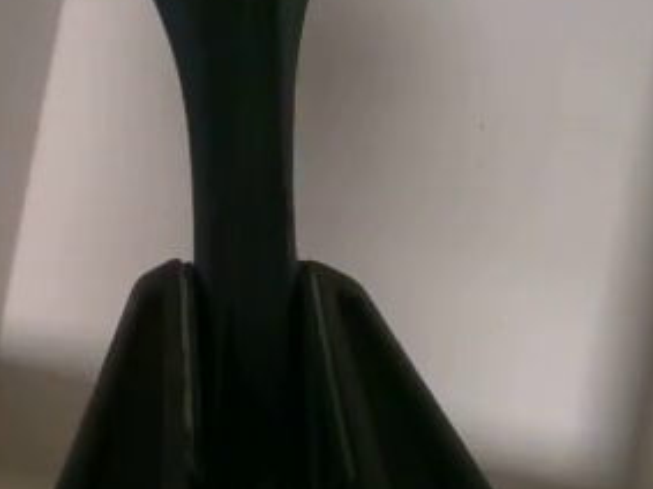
Give the depth of pixel (x=5, y=121) relative to the camera.
(A) 20.6 cm
(B) 35.6 cm
(B) 35.6 cm
please estimate depth for pixel (x=91, y=72)
(A) 39.7 cm
(B) 25.7 cm
(C) 16.7 cm
(A) 39.7 cm
What is the depth value of pixel (x=72, y=377)?
(A) 91.7 cm
(B) 24.3 cm
(C) 37.8 cm
(D) 58.9 cm
(C) 37.8 cm
Tell me the distance from the camera to pixel (x=40, y=291).
(A) 80.4 cm
(B) 18.3 cm
(C) 38.3 cm
(D) 8.7 cm
(C) 38.3 cm
depth of pixel (x=582, y=414)
(A) 38.9 cm
(B) 179.8 cm
(C) 83.6 cm
(D) 386.6 cm
(A) 38.9 cm
What distance is pixel (x=545, y=312) from the camera at?
(A) 8.2 cm
(B) 39.3 cm
(C) 17.9 cm
(D) 86.1 cm
(B) 39.3 cm
Guess how far pixel (x=481, y=254) is from the lens.
(A) 180.6 cm
(B) 84.4 cm
(C) 386.4 cm
(D) 39.5 cm
(D) 39.5 cm
I need the actual distance from pixel (x=91, y=72) to pixel (x=582, y=414), not the on-screen one.
(A) 50.6 cm
(B) 30.7 cm
(B) 30.7 cm
